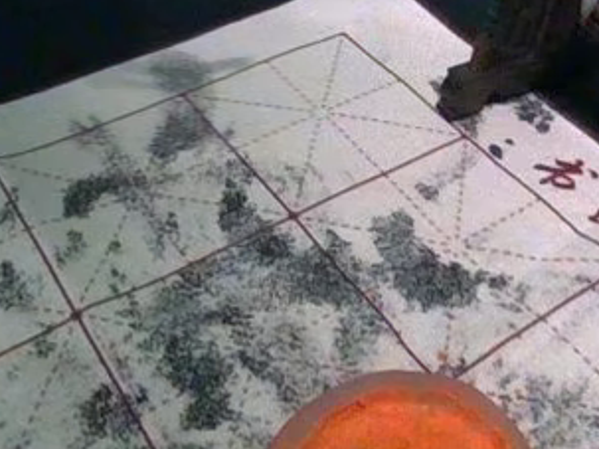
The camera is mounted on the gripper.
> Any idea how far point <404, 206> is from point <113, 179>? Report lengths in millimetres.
128 millimetres
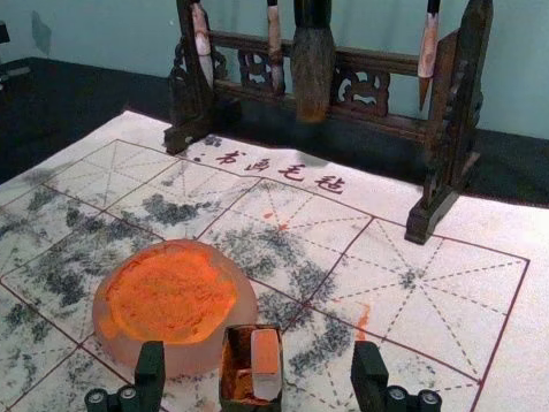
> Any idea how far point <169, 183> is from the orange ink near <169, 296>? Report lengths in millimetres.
154 millimetres
